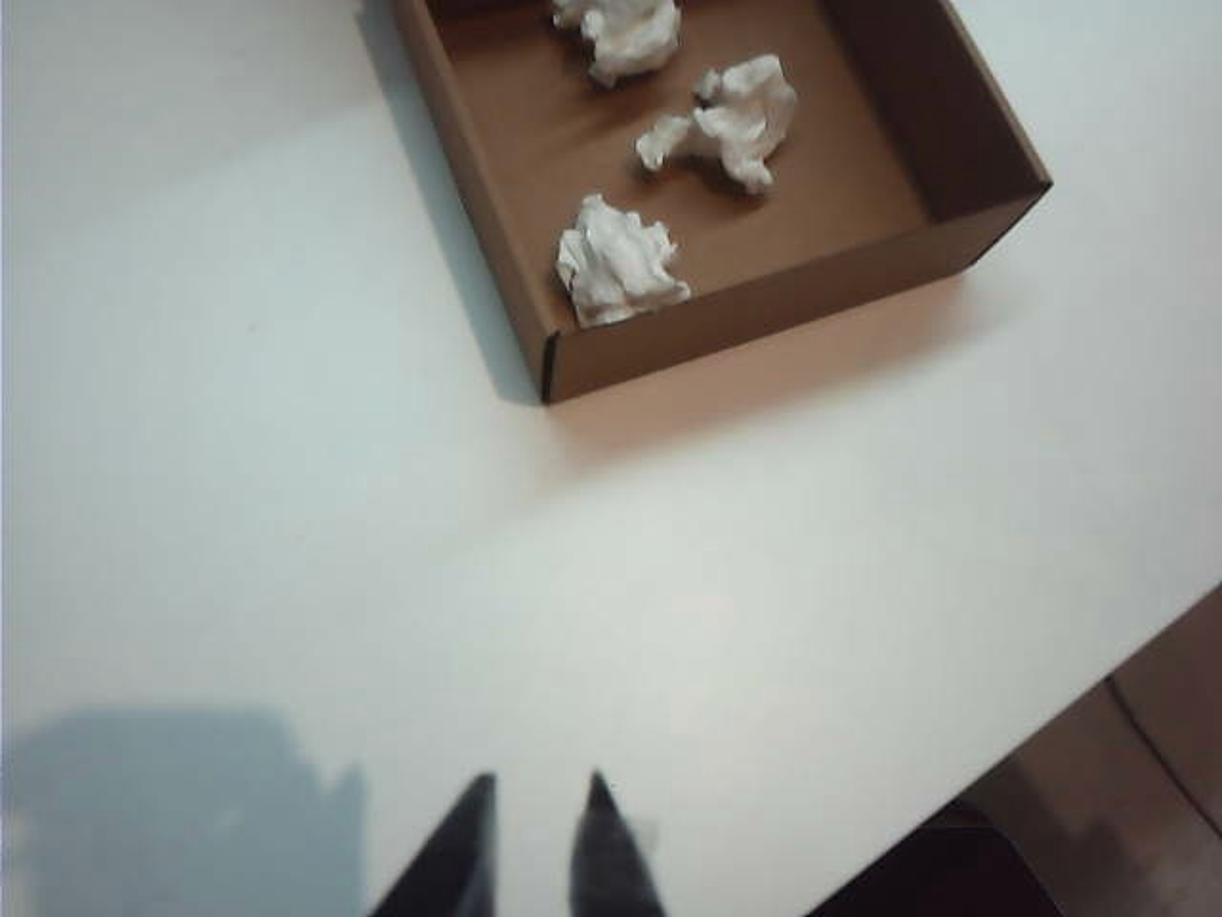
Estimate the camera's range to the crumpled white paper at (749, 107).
About 36.0 cm
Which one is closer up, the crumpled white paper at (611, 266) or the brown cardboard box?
The crumpled white paper
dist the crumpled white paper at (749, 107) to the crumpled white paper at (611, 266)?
About 9.6 cm
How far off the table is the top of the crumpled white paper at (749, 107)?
About 3.8 cm
